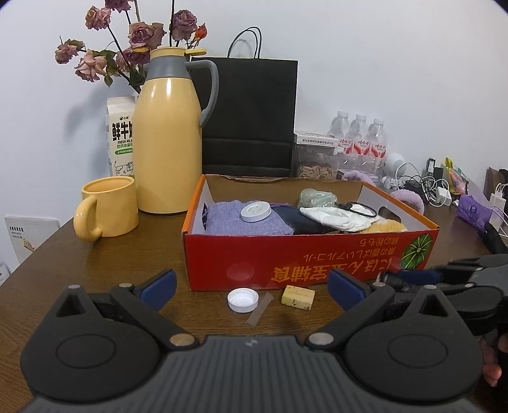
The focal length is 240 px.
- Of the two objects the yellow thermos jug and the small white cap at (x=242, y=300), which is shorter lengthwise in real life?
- the small white cap
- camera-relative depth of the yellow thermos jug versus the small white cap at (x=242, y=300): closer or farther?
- farther
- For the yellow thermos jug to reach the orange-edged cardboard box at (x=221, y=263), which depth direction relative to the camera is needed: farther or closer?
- closer
